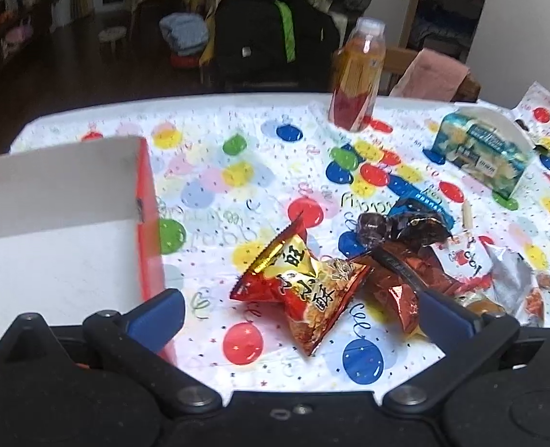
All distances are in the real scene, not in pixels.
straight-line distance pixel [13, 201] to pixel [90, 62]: 111.9 in
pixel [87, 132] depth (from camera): 20.6 in
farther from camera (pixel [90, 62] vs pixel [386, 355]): pixel [90, 62]
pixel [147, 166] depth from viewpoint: 13.1 in
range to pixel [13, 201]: 13.1 in
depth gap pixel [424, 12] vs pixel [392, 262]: 110.5 in
